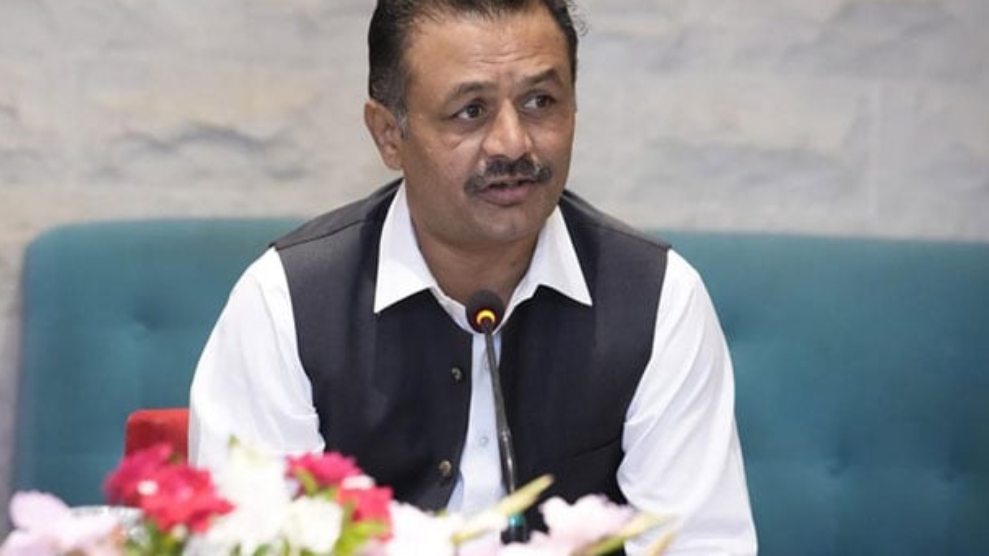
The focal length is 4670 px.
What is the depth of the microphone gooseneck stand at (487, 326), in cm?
379.9
